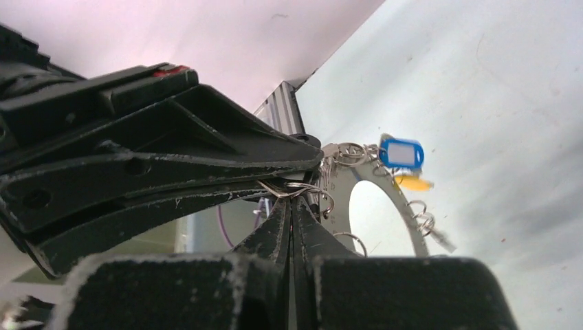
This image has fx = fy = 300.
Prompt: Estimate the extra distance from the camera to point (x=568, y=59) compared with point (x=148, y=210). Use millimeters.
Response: ~186 mm

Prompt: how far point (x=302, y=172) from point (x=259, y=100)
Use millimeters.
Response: ~694 mm

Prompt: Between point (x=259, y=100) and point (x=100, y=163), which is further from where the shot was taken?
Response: point (x=259, y=100)

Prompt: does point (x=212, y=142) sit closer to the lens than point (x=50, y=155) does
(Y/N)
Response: N

